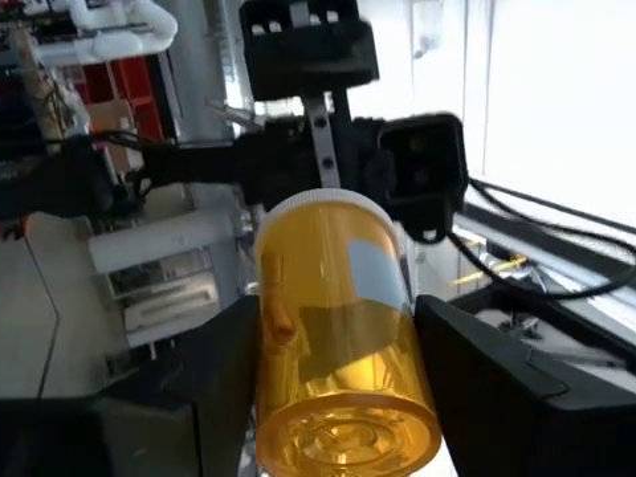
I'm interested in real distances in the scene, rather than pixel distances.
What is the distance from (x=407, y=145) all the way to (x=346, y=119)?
4.7cm

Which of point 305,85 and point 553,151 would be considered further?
point 553,151

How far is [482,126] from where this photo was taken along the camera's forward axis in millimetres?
2358

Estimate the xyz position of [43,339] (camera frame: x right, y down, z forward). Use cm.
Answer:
(-250.8, 92.3, 377.3)

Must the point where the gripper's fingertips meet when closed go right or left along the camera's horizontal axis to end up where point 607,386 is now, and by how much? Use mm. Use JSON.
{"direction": "right", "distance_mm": 37}

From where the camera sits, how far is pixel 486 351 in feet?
0.24

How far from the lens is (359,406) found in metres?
0.08

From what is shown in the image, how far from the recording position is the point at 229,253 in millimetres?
6259

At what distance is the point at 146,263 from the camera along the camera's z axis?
615.3 centimetres

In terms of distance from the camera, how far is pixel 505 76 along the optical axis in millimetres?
2183

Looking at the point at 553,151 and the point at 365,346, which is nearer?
the point at 365,346

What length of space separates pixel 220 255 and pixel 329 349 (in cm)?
632.3

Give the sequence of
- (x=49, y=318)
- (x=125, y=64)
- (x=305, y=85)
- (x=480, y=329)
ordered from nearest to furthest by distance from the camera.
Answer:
(x=480, y=329), (x=305, y=85), (x=125, y=64), (x=49, y=318)

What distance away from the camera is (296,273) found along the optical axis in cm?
10.4

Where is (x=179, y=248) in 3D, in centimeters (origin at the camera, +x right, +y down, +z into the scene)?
(-198.6, 14.1, 606.5)

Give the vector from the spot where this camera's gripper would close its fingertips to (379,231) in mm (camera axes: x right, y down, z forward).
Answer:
(11, -22, 7)

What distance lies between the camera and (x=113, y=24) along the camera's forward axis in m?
1.89

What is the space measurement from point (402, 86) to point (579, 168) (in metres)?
1.26

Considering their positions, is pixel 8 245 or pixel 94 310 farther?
pixel 94 310

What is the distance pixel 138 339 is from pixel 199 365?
22.480 feet

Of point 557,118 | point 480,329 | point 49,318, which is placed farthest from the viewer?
point 49,318

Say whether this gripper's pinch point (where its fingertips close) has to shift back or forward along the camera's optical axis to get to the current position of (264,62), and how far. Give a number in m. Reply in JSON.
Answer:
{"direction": "forward", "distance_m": 0.084}

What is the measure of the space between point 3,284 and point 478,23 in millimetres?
3838

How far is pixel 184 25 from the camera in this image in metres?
4.42

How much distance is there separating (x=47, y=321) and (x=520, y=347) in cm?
472.6

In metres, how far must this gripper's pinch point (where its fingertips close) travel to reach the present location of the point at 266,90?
0.13

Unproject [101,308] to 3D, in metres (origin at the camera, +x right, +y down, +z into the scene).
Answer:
(-2.870, 0.920, 5.535)
